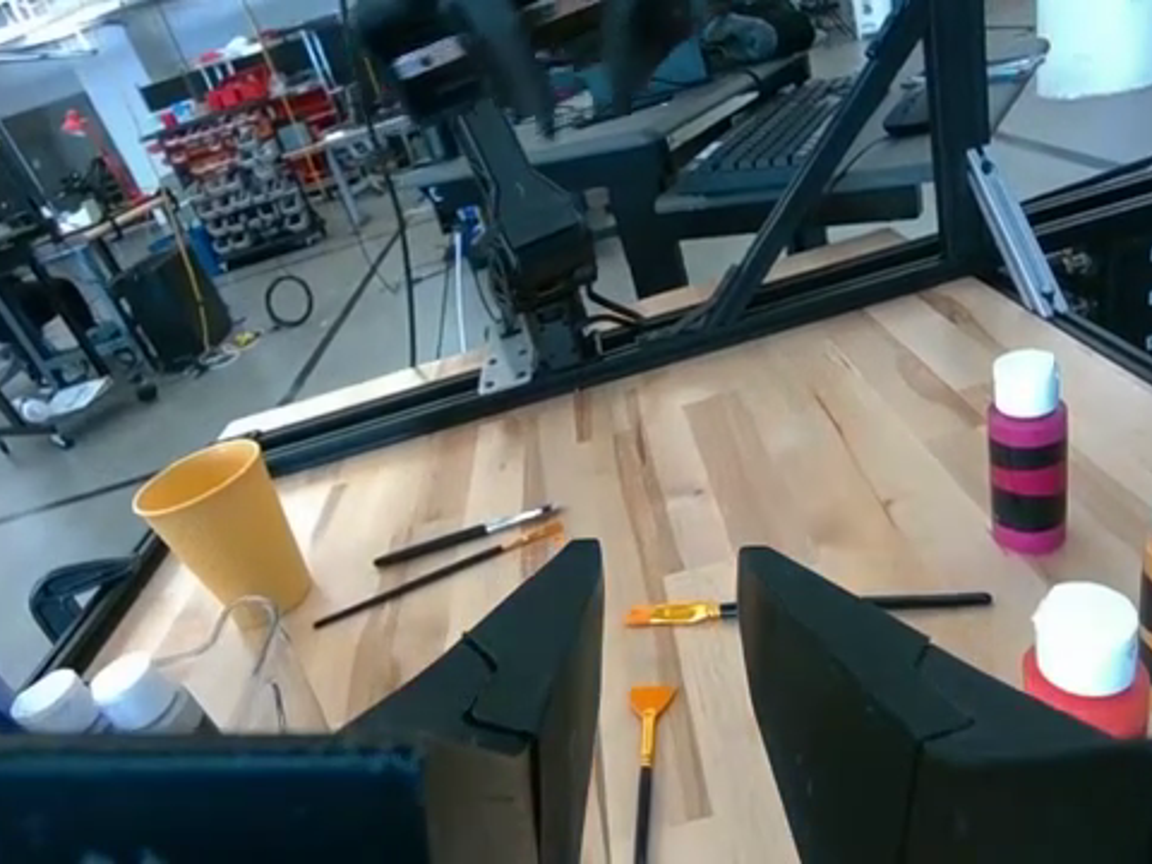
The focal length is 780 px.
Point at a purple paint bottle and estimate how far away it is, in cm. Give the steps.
Position in the image: (1028, 416)
Edges: (1028, 351), (1028, 553)
Apparent size = 553 - 351 = 202 px
Actual size ≈ 10.7 cm
Distance from the camera = focal length × actual size / apparent size = 780 × 10.7 / 202 = 41.3 cm
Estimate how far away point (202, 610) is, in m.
0.56
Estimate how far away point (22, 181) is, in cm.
297.5
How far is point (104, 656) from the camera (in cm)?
54.3
